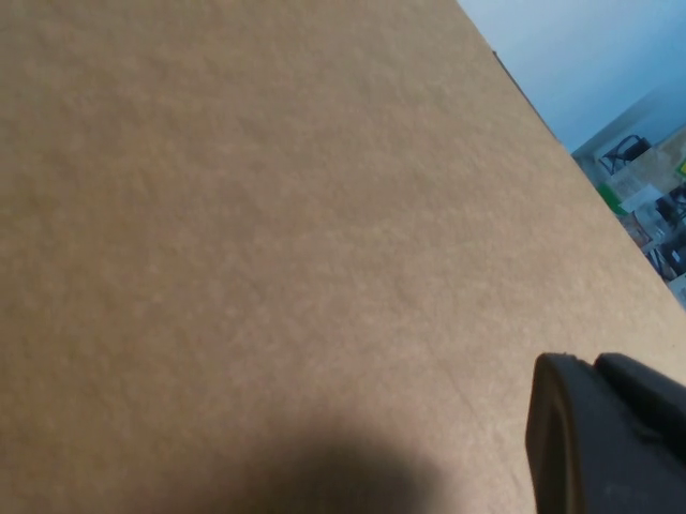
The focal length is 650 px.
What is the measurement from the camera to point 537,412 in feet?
0.37

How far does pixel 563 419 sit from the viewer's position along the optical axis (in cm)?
9.6

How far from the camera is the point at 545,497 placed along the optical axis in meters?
0.11

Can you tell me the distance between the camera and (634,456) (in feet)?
0.27

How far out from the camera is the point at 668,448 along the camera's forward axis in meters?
0.09

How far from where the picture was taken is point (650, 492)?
0.246 ft

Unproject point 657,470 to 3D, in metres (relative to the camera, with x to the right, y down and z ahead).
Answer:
(0.038, 0.025, 0.080)

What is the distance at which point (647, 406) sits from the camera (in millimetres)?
96

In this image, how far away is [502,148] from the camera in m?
0.23

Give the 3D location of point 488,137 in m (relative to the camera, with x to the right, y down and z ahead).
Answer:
(0.051, -0.045, 0.232)

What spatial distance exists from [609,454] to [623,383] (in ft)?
0.07

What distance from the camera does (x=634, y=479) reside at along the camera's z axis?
7.8cm

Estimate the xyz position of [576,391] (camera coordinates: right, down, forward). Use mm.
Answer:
(35, 20, 100)
